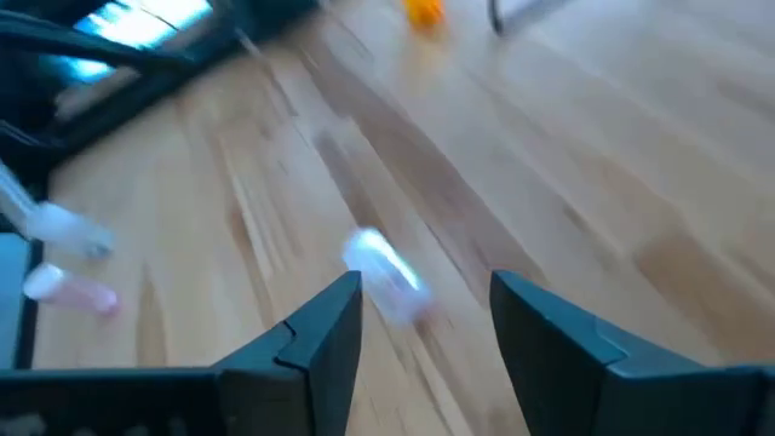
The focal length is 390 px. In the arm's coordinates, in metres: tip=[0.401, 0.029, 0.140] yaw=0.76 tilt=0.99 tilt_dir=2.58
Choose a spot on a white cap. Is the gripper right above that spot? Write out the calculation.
White cap: pixel (46, 276)
Where the gripper would land: (501, 384)
Error right in the image ≈ -0.326 m
Error up in the image ≈ 0.082 m
Image right, in the arm's axes = (cos(yaw), sin(yaw)) = (cos(0.76), sin(0.76)) = (0.725, 0.689)
Image up, in the arm's axes = (-sin(yaw), cos(yaw)) = (-0.689, 0.725)
Move = error right × image right + error up × image up = -0.326 × (0.725, 0.689) + 0.082 × (-0.689, 0.725) = (-0.293, -0.165) m
Goal = tip + move = (0.401, 0.029) + (-0.293, -0.165) = (0.108, -0.136) m
Distance to move = √((-0.293)² + (-0.165)²) = 0.336 m
Lined up (within 0.02 m)? 0.336 ≥ 0.02, so no
